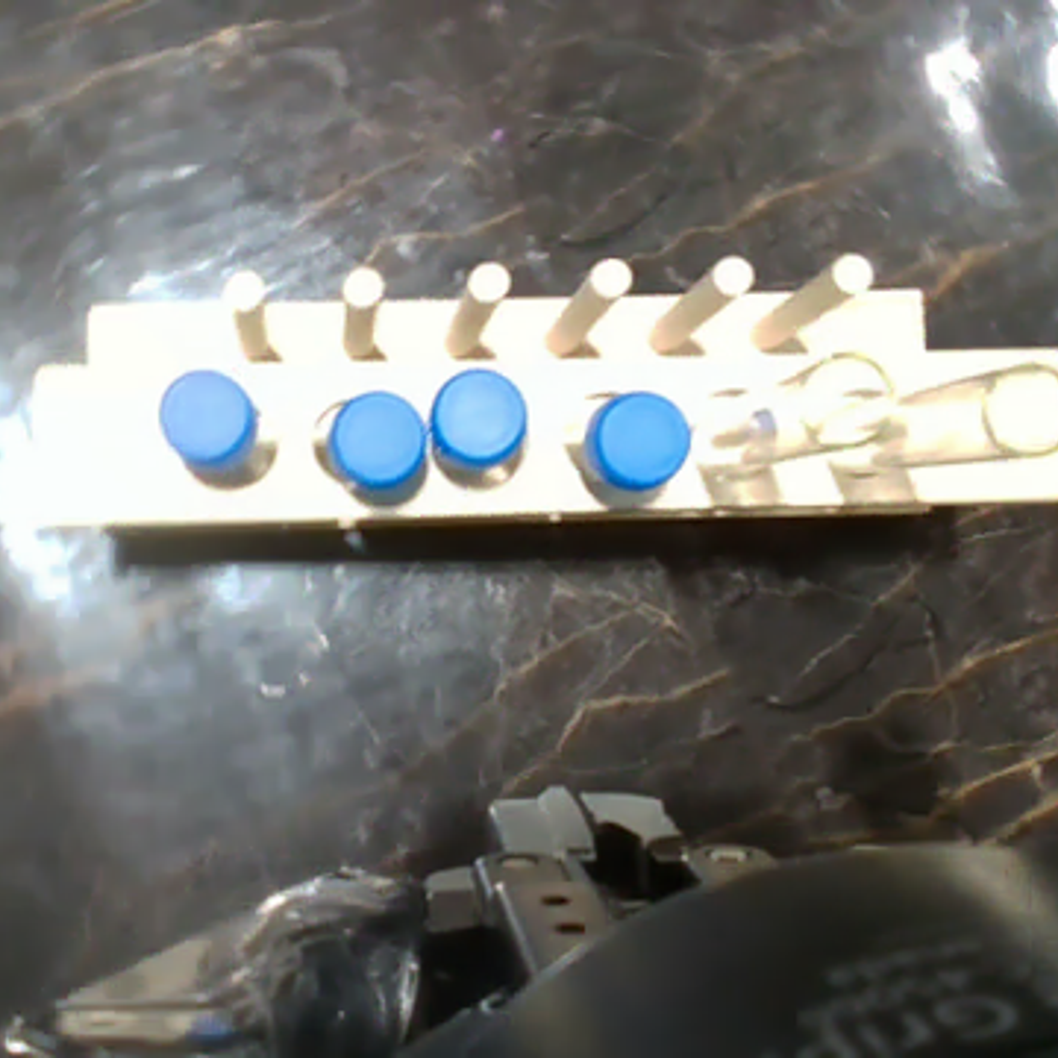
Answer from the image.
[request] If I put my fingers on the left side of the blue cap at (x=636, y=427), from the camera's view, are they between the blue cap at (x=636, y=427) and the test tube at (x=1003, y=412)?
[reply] no
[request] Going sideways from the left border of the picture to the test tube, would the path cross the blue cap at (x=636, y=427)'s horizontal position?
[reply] yes
